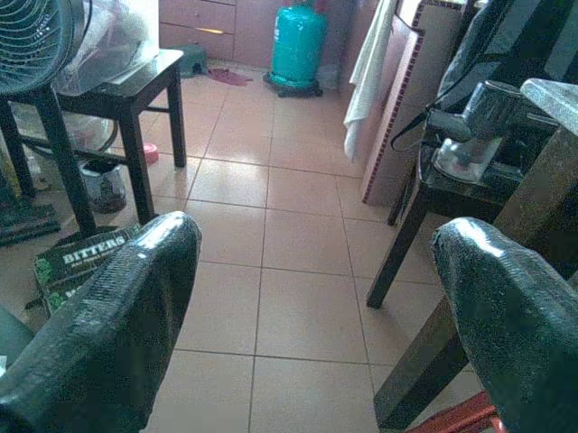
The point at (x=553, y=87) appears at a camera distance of 37.9 centimetres.
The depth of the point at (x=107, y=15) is 80.9 centimetres.
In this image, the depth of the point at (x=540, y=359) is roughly 6.2 centimetres.
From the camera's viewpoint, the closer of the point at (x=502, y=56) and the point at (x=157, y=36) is the point at (x=502, y=56).
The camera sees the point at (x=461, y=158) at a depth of 77.7 centimetres.
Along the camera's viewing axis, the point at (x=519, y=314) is 6.6 centimetres out.
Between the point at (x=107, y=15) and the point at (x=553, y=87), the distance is 86.1 centimetres.
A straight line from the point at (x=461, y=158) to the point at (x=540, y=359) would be 79.5 centimetres long.
